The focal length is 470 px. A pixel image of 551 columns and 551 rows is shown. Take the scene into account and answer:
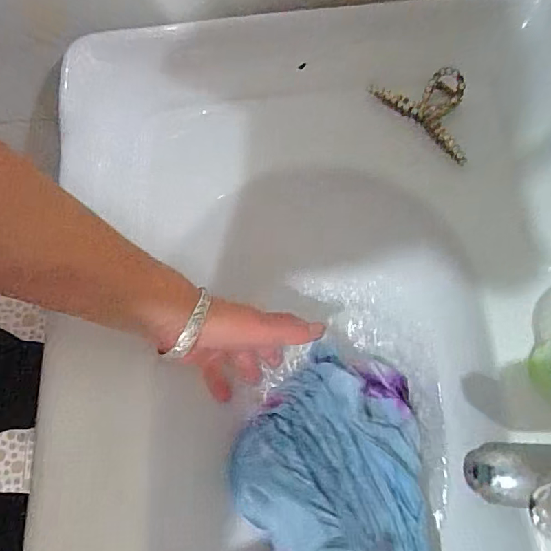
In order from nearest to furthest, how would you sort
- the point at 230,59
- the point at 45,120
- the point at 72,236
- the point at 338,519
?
the point at 72,236
the point at 338,519
the point at 230,59
the point at 45,120

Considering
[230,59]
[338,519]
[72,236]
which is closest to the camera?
[72,236]

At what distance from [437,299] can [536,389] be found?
12.2 cm

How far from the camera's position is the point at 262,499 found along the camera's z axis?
0.386 m

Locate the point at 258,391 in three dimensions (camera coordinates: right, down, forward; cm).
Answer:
(-1.7, 11.5, 46.4)

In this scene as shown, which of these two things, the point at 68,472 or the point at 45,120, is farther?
the point at 45,120

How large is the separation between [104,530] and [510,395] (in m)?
0.380

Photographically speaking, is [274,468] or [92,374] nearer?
[274,468]

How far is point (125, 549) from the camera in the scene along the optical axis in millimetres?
431

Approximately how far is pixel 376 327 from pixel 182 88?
0.971 ft

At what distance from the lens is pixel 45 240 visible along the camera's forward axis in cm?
28.9

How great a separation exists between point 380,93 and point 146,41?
22.0 cm

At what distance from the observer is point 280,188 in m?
0.437

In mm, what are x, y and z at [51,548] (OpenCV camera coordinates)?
(-200, 244, 417)

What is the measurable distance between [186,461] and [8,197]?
0.303 metres

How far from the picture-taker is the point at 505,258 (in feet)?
1.383

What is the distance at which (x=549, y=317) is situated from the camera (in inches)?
14.32

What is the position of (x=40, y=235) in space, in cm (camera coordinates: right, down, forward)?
(-14.4, -2.4, 28.7)

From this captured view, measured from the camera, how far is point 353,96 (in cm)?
44.0

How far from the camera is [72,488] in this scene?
17.23 inches

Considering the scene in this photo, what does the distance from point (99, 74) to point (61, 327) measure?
23.0 centimetres

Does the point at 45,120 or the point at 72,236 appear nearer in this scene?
the point at 72,236

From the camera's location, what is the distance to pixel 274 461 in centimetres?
39.5
